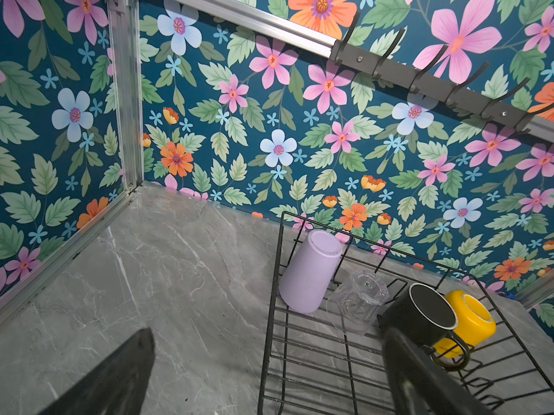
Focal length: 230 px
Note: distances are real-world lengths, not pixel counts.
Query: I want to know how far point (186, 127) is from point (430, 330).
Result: Around 61.2 centimetres.
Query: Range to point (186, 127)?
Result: Around 55.4 centimetres.
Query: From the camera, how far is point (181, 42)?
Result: Around 46.5 centimetres.
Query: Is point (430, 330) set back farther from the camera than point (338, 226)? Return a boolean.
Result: False
